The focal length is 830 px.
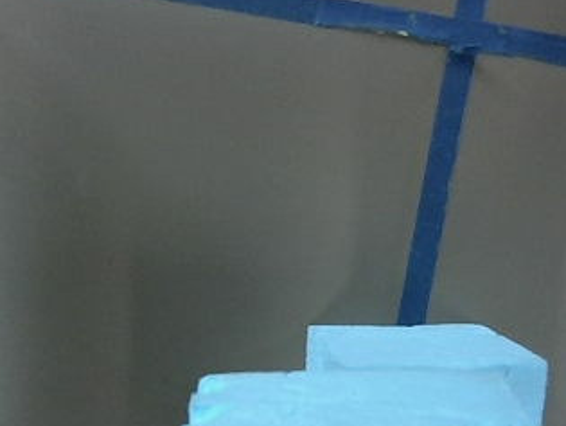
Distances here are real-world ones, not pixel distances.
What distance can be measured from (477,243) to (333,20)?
89 mm

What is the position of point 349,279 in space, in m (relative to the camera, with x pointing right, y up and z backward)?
(0.023, -0.023, -0.282)

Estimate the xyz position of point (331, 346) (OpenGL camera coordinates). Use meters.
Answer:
(0.015, -0.042, -0.259)

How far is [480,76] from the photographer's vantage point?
282mm

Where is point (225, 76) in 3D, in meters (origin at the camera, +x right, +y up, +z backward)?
(-0.019, 0.044, -0.275)

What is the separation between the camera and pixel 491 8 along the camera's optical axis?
281mm

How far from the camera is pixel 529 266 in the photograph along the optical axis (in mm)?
288

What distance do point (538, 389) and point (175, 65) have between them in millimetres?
156

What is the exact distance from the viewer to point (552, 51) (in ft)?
0.932

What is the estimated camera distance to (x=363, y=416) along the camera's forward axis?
0.137 metres

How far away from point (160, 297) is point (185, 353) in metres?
0.021

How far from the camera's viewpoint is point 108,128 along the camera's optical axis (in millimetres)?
272

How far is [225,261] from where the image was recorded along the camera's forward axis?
27.8 centimetres

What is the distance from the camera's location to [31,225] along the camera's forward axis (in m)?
0.272

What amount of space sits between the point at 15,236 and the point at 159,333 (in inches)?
2.21

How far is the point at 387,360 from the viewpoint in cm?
24.9

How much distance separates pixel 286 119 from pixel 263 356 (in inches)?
3.15
